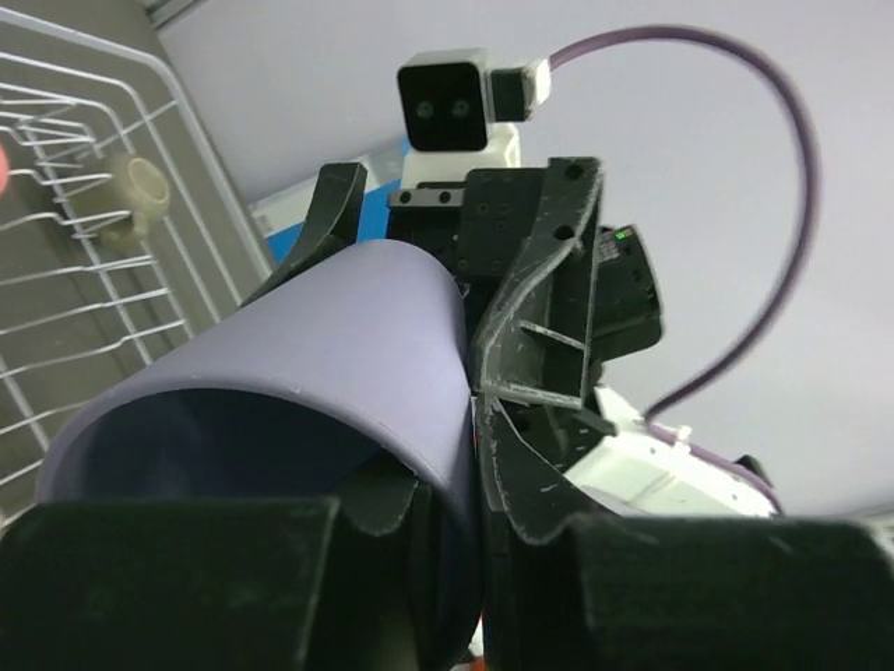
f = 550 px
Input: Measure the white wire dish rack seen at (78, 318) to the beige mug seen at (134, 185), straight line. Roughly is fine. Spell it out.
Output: one hundred sixteen millimetres
